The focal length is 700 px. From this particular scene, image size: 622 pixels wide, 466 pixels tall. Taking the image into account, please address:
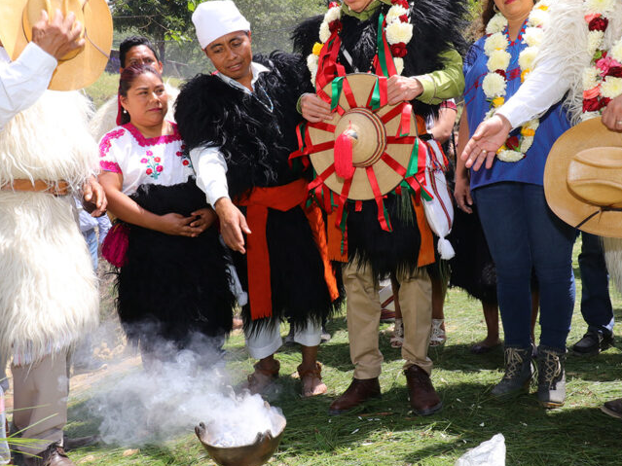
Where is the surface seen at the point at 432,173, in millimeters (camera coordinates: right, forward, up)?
(617, 3525, 301)

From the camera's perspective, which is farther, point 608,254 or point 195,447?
point 195,447

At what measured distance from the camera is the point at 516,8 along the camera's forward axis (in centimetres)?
347

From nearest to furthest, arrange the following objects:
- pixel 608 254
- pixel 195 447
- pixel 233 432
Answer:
pixel 233 432, pixel 608 254, pixel 195 447

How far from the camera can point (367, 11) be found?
3481 millimetres

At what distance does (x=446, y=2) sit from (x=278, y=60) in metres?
0.95

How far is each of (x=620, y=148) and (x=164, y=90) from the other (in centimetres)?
231

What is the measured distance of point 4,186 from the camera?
3.06 meters

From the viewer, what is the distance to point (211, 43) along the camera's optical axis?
3.66 metres

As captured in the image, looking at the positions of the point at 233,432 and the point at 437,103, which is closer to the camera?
the point at 233,432

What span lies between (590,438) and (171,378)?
78.6 inches

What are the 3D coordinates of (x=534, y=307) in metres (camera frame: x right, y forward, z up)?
(1.36, 4.24, -0.46)

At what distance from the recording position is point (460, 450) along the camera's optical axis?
9.76ft

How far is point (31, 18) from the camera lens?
9.59ft

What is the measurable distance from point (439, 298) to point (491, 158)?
5.87 feet

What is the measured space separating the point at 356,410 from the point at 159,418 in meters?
1.00

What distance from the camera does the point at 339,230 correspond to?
3.52m

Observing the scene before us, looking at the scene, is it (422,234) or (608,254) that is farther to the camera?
(422,234)

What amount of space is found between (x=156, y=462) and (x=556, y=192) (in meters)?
2.09

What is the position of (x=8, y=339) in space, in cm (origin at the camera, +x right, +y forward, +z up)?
(-127, 302, -45)

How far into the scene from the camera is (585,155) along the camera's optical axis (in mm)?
2554

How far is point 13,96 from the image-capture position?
9.27 ft

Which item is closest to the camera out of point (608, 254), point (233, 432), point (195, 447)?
point (233, 432)
